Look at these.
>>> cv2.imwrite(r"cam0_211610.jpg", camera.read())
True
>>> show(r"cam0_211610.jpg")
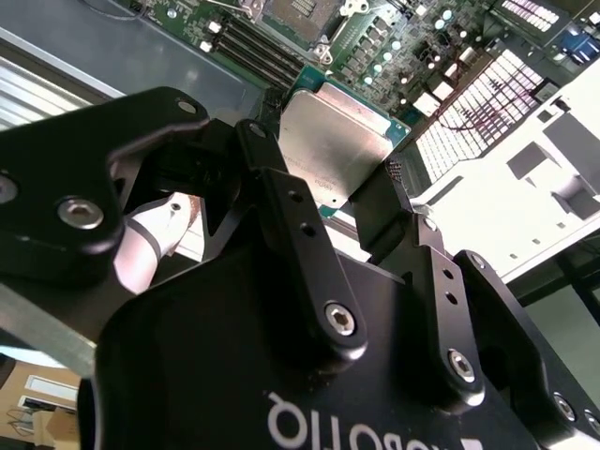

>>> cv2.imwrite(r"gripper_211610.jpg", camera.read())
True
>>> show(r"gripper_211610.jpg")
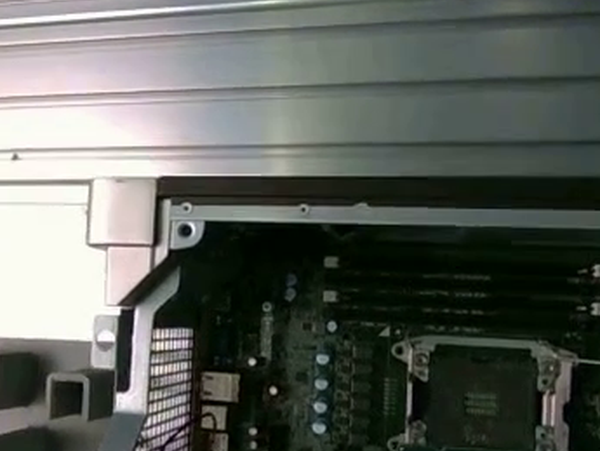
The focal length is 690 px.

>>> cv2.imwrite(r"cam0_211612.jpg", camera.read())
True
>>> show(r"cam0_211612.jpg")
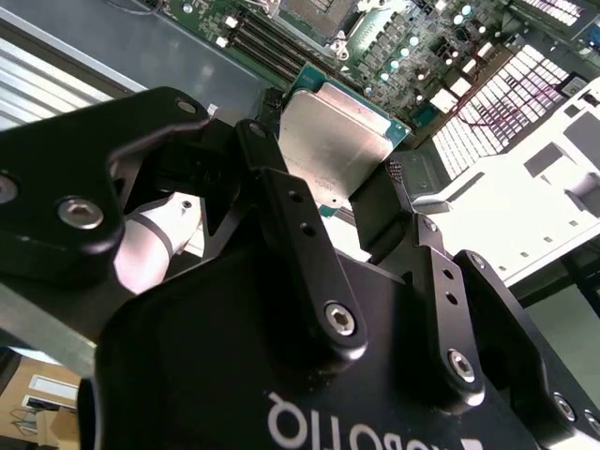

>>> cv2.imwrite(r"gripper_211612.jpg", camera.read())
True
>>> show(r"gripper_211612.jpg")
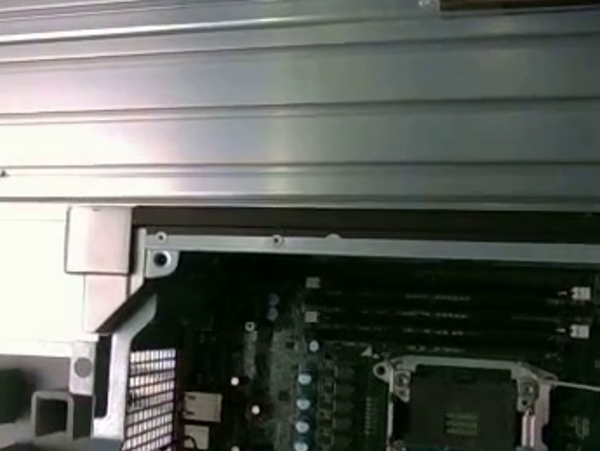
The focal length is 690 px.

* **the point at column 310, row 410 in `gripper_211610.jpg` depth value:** 0.396 metres
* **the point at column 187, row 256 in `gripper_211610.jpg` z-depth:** 0.292 metres
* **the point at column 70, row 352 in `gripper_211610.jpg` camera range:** 0.448 metres
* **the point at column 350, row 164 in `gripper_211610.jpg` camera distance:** 0.430 metres
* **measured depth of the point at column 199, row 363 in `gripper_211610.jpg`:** 0.382 metres
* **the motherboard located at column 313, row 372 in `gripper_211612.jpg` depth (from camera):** 0.398 metres
